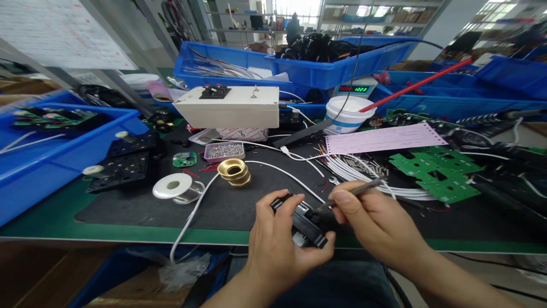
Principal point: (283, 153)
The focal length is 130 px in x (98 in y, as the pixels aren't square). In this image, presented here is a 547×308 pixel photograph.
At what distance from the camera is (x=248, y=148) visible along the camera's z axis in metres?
0.360

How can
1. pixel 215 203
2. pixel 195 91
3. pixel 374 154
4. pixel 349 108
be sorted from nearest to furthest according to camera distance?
1. pixel 215 203
2. pixel 195 91
3. pixel 374 154
4. pixel 349 108

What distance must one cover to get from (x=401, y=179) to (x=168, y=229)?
0.482m

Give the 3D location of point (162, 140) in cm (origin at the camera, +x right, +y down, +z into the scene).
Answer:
(-33.7, -4.8, 37.0)

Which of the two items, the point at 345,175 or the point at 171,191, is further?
the point at 345,175

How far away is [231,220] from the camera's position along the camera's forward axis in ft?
0.773

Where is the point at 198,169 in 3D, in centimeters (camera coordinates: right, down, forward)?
(-19.9, 5.2, 31.3)

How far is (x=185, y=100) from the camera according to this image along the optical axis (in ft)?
0.832

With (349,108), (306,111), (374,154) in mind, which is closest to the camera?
(374,154)

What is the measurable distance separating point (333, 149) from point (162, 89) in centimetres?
58.4

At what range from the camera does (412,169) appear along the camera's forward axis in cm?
29.9

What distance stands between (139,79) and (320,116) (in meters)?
0.647

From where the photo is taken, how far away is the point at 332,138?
1.316 ft

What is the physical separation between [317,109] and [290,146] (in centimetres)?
21.7

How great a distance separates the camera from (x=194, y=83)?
0.387 m

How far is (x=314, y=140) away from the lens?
402 millimetres

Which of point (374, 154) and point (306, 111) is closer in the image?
point (374, 154)

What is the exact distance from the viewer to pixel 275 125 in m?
0.297

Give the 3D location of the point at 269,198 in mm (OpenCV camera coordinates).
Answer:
(-18, 80, 177)

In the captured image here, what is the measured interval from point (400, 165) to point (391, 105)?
280mm

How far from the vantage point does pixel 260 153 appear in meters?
0.354

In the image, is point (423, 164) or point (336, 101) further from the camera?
point (336, 101)

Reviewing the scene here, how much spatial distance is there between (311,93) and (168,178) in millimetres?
568
